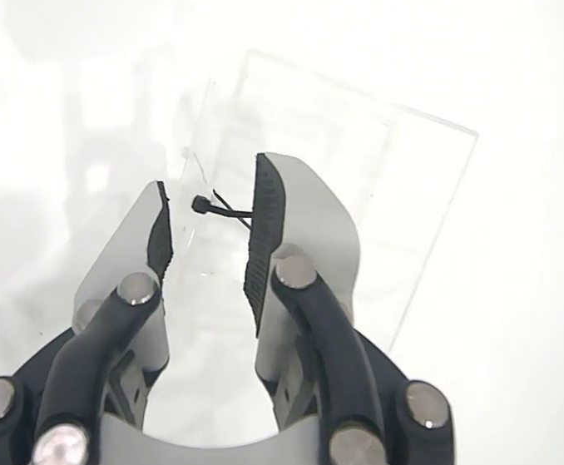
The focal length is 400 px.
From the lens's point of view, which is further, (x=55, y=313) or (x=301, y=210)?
(x=55, y=313)

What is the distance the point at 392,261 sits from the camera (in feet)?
0.721

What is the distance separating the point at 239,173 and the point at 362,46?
0.079m

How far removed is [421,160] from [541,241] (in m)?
0.102

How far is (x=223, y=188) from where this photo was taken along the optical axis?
0.574 feet

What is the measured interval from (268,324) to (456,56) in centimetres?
16.6

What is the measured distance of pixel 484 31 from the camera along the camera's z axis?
0.190 metres

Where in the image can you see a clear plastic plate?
(371, 192)

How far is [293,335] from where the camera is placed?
0.289ft

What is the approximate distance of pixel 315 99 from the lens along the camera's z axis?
0.174m

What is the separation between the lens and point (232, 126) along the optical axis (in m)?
0.166

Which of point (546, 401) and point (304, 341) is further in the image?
point (546, 401)

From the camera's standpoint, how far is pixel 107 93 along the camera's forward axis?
0.144 metres

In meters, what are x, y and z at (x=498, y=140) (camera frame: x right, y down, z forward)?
(0.112, -0.047, 0.216)

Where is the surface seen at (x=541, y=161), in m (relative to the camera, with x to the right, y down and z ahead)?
(0.142, -0.038, 0.231)

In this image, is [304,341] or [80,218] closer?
[304,341]

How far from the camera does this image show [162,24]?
142 millimetres

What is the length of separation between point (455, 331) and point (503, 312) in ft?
0.112
